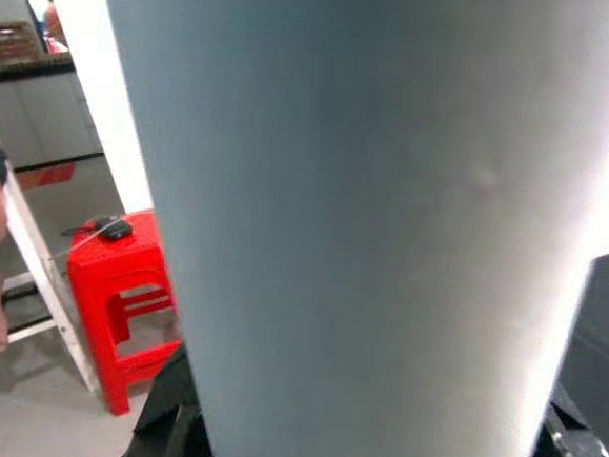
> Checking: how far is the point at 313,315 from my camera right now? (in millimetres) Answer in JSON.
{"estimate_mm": 48}
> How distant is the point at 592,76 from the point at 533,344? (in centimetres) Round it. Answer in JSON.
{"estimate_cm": 3}
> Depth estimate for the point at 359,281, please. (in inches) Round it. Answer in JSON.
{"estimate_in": 2}
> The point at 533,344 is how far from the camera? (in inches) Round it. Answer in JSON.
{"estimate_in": 2}
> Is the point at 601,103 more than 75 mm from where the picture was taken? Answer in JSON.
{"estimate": false}
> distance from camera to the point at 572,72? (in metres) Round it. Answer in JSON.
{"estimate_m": 0.04}
